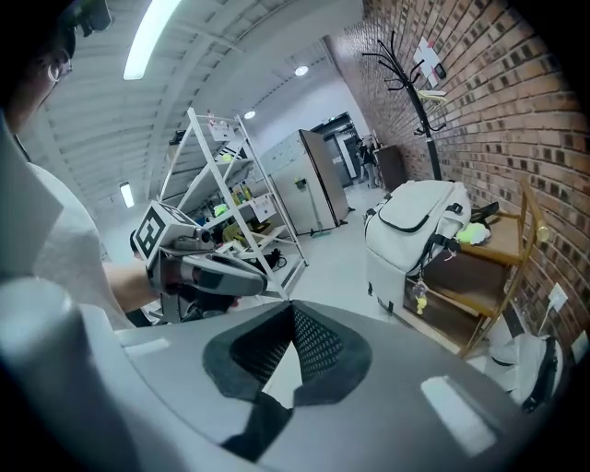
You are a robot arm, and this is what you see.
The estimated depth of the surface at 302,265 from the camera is 181 cm.
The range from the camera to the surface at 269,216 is 136 cm.
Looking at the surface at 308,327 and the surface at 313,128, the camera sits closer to the surface at 308,327.
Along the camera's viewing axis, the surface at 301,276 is 164 cm out.
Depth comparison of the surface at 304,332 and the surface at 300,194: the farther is the surface at 300,194.
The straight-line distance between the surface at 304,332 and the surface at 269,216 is 132 cm.
